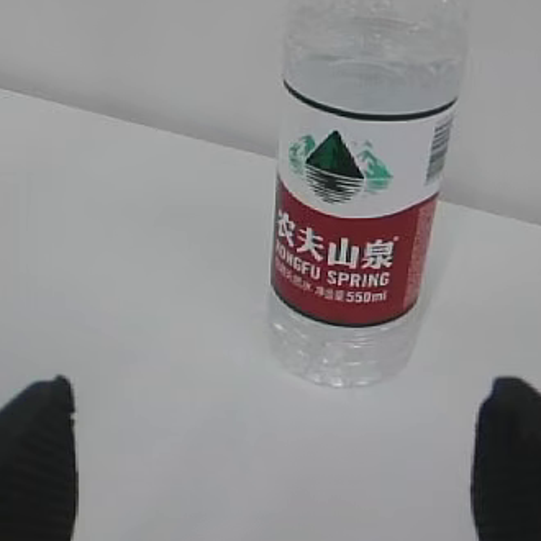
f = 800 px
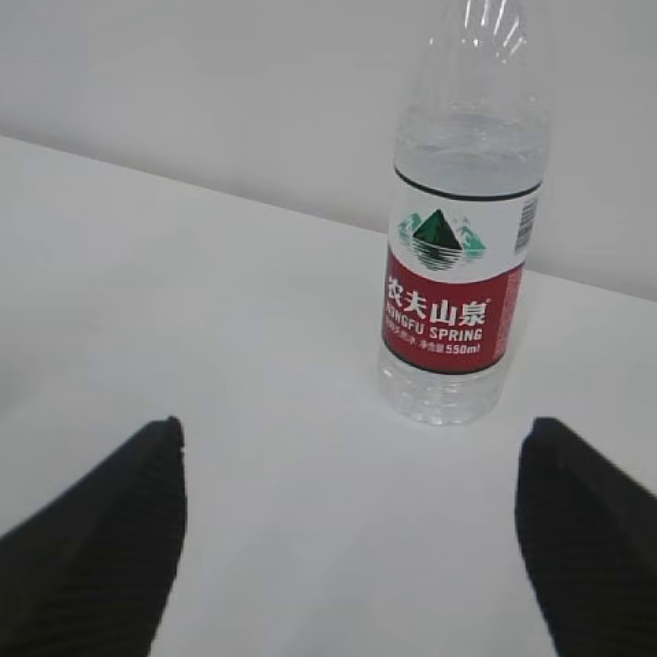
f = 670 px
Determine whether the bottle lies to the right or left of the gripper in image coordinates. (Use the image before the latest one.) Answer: Right.
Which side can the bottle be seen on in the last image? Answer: Right.
